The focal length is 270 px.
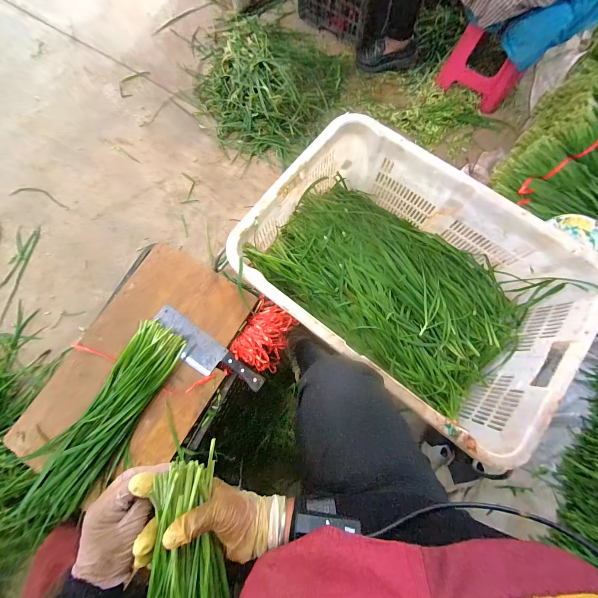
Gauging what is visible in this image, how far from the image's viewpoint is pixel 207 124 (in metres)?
1.02

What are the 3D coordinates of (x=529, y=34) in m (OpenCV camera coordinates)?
(0.687, -0.786, 0.792)

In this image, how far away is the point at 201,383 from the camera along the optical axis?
21.11 inches

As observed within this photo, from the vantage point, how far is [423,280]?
663mm

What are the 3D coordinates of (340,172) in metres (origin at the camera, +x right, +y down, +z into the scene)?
(0.118, -0.357, 0.754)

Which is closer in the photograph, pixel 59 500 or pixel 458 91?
pixel 59 500

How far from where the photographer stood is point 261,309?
0.58 meters

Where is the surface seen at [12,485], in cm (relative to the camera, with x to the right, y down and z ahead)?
(-68.9, 44.9, 64.7)

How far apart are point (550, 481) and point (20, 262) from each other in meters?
1.74

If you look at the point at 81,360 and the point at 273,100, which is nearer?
the point at 81,360

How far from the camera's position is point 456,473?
2.368ft

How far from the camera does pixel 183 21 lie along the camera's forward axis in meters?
1.12

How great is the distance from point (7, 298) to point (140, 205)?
0.50 metres

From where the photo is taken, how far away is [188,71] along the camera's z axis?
1.09 meters

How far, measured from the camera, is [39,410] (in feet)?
1.72

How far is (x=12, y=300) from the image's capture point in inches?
33.28

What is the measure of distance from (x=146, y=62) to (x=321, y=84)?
2.417 ft

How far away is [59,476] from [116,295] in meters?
0.34

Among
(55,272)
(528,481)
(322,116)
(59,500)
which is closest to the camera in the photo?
(59,500)

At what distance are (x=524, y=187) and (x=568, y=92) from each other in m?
0.37

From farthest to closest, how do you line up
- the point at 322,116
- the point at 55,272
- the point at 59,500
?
1. the point at 322,116
2. the point at 55,272
3. the point at 59,500

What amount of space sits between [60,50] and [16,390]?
1361mm

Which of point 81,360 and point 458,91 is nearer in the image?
point 81,360
